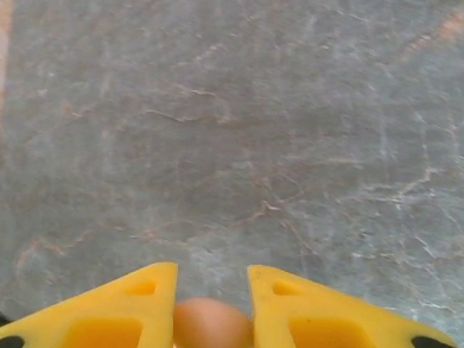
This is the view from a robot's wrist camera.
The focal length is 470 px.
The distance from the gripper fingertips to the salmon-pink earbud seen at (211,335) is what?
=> 0.010 metres.
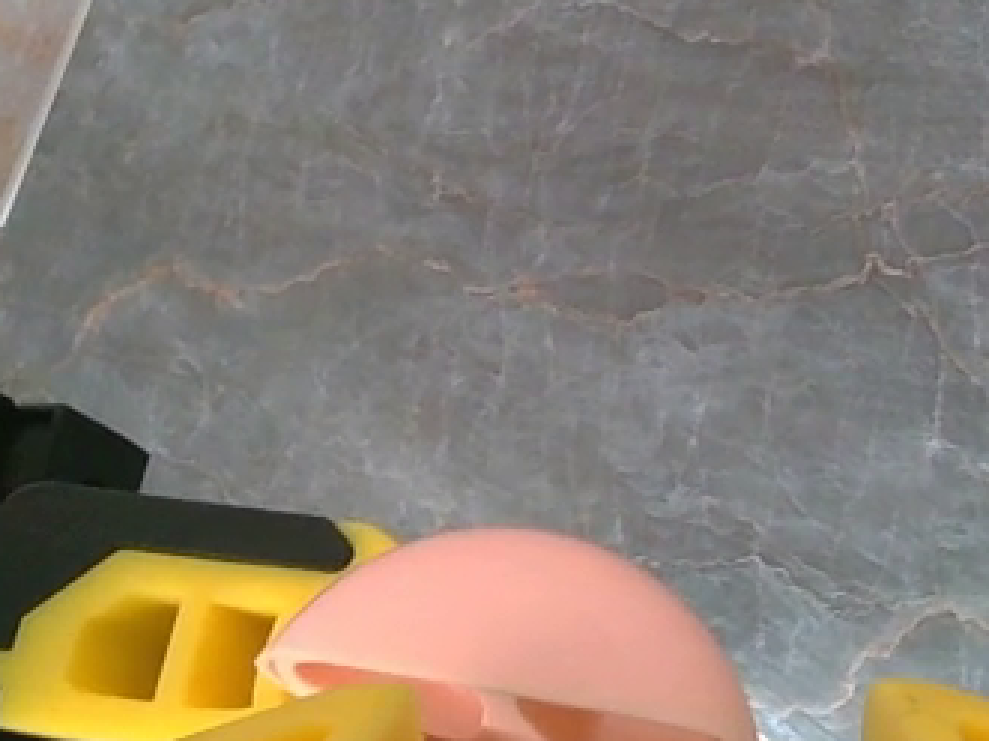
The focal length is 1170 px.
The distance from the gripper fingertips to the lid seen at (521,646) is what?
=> 0.013 metres.
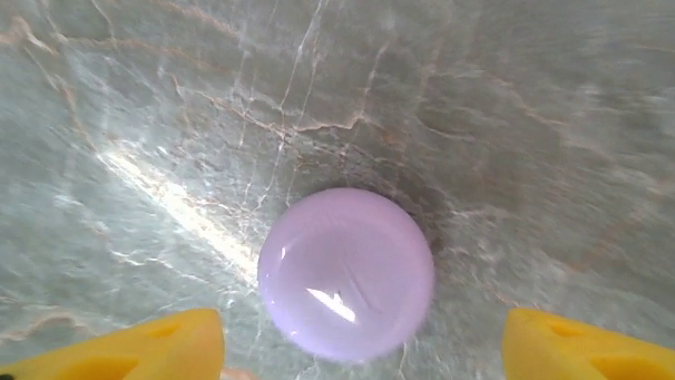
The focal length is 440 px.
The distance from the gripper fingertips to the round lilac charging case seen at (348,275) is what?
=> 0.022 metres.
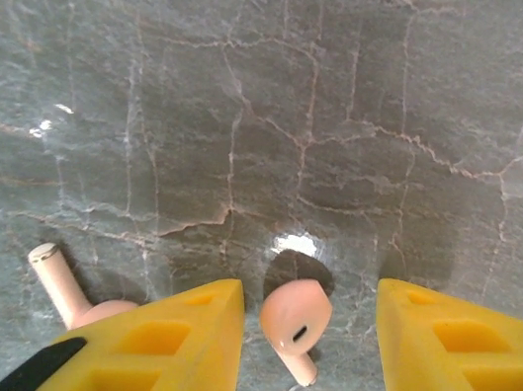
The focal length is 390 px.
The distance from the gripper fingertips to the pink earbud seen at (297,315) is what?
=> 0.009 metres.
